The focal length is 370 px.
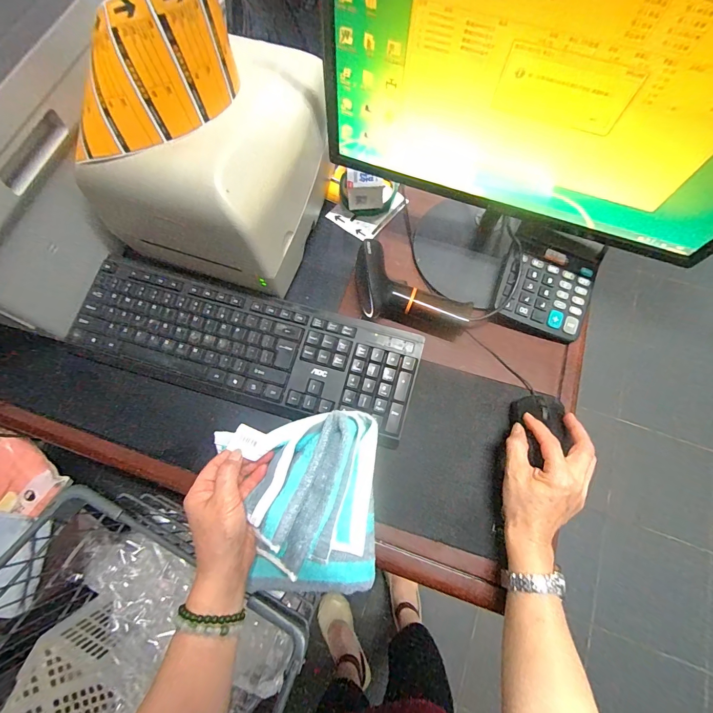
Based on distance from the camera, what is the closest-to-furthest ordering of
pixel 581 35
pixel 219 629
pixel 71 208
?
pixel 581 35 → pixel 219 629 → pixel 71 208

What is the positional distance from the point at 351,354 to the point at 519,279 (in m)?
0.233

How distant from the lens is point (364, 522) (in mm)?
367

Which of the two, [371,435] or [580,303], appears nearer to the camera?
[371,435]

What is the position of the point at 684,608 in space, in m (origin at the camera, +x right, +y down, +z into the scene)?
(0.927, 0.714, 1.042)

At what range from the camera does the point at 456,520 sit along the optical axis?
409 mm

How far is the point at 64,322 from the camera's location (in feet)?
1.479

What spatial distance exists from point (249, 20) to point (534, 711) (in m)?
1.297

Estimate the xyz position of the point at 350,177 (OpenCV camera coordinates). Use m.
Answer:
(-0.008, -0.239, 0.491)

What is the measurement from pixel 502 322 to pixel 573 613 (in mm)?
1025

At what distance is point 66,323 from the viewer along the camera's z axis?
45.2 cm

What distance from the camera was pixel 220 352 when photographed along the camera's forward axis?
44.6 cm

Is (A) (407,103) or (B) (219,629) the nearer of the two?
(B) (219,629)

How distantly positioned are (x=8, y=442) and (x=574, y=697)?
2.931ft

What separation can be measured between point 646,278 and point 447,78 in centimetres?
140.2

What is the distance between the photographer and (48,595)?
0.508 metres

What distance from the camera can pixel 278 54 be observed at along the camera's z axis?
1.306 ft

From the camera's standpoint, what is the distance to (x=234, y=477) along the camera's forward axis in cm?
34.9

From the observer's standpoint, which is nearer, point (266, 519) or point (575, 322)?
point (266, 519)

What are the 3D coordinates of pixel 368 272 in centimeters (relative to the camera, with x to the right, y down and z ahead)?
(1.4, -9.9, 43.7)

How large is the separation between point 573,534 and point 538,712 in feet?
3.196

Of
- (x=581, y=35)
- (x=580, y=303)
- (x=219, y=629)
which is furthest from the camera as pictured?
(x=580, y=303)

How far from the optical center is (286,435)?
0.396 metres
